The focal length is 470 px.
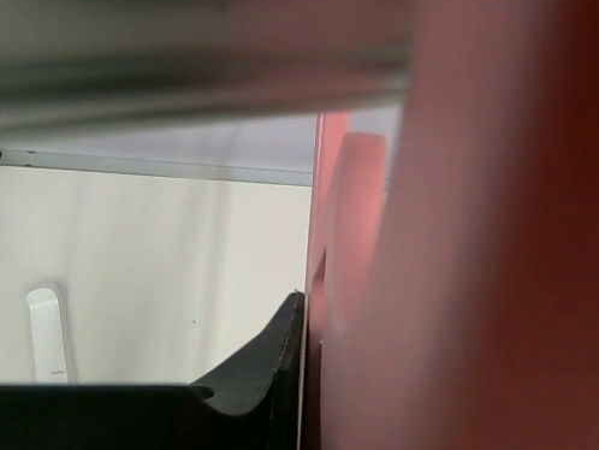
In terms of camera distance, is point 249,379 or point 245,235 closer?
point 249,379

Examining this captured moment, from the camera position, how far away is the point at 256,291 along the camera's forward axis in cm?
55.5

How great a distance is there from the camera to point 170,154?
0.615 metres

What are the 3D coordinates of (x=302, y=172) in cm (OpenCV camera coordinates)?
(0.5, -6.9, 63.4)

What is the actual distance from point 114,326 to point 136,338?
0.091 ft

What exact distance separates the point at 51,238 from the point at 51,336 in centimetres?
12.4

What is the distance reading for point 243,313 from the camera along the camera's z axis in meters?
0.542

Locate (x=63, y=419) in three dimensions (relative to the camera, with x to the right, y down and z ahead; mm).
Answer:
(-17, 14, 33)

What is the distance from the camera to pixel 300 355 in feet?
0.333

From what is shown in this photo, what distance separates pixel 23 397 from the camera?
3.5 centimetres

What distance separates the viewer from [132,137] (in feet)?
1.946

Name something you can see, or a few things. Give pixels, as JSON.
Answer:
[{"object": "hanger", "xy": [520, 256]}]

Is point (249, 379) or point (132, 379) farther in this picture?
point (132, 379)

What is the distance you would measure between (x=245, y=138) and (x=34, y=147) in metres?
0.273

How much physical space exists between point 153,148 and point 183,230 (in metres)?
0.113

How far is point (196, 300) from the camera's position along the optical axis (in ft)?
1.787

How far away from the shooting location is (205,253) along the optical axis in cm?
57.1

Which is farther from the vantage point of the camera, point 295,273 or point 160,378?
point 295,273
